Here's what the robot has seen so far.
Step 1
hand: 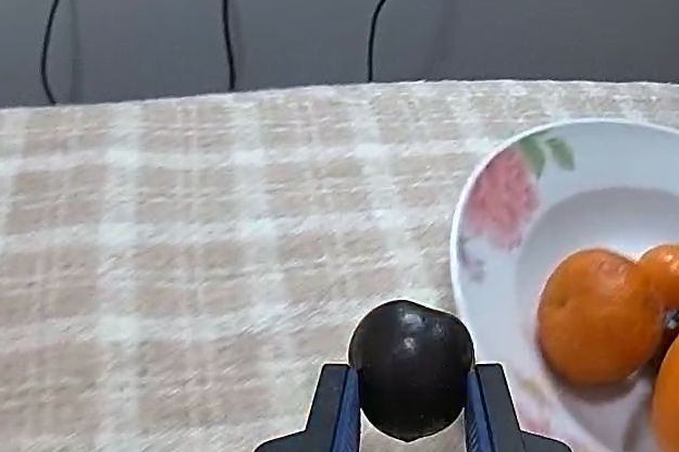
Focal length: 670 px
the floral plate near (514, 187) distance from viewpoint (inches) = 8.8
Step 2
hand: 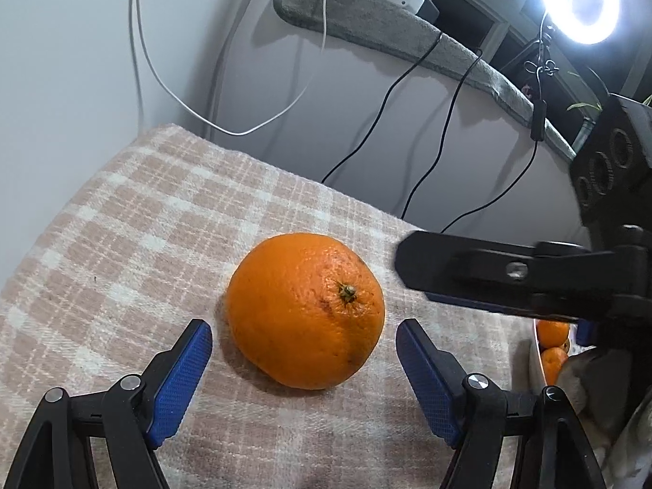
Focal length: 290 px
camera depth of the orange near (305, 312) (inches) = 4.1
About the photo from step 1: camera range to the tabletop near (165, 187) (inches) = 9.0
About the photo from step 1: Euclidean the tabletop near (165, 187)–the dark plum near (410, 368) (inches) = 5.8
